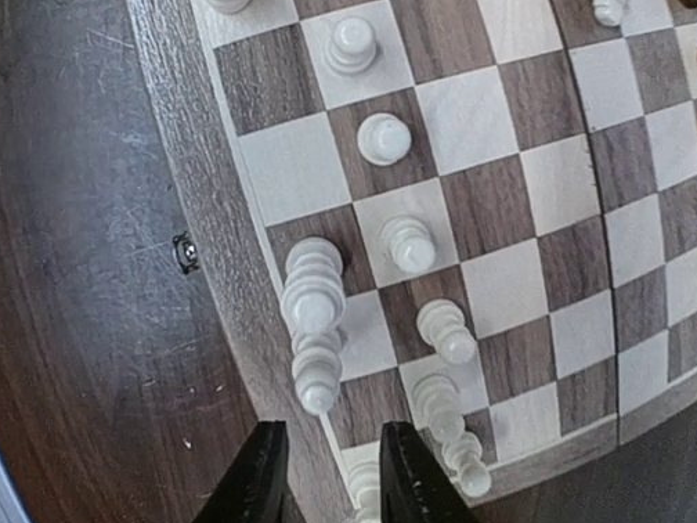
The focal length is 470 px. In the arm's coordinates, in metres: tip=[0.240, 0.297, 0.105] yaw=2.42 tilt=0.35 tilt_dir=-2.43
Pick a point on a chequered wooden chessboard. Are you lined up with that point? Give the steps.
Chequered wooden chessboard: at (563, 173)
Where the gripper would land: (329, 396)
Gap right in the image ≈ 0.086 m
Gap up in the image ≈ 0.055 m
Image right, in the arm's axes = (cos(yaw), sin(yaw)) = (cos(2.42), sin(2.42)) = (-0.751, 0.661)
Image up, in the arm's axes = (-sin(yaw), cos(yaw)) = (-0.661, -0.751)
Move = gap right · image right + gap up · image up = 0.086 · (-0.751, 0.661) + 0.055 · (-0.661, -0.751) = (-0.101, 0.016) m
Goal = tip + move = (0.240, 0.297) + (-0.101, 0.016) = (0.139, 0.313) m
Length of the move = √((-0.101)² + 0.016²) = 0.102 m
Lined up (within 0.02 m)? 0.102 ≥ 0.02, so no
